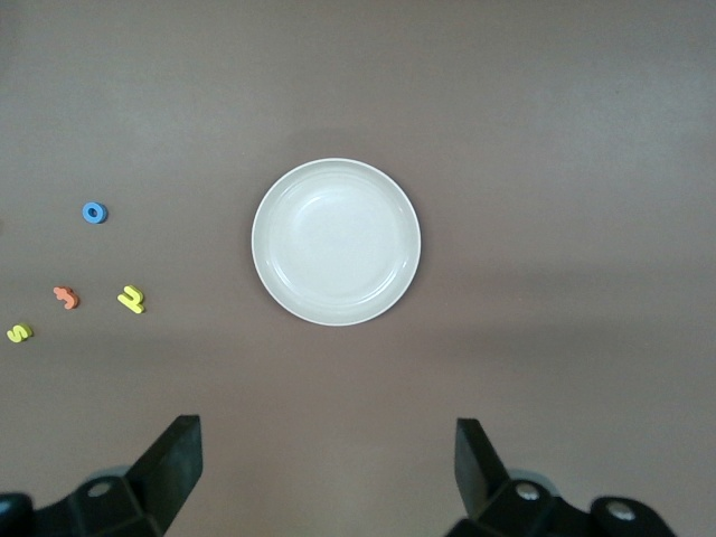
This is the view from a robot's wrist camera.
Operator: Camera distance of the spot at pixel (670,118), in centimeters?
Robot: Estimated at 50.1 centimeters.
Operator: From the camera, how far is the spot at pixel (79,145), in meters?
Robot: It's roughly 0.512 meters from the lens.
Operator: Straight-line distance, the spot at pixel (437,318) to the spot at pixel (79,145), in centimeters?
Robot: Approximately 48.3 centimeters.
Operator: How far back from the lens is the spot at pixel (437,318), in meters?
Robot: I'd say 0.551 meters.
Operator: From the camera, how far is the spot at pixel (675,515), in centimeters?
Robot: That's 60.6 centimeters.
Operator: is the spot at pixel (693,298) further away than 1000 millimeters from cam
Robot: no
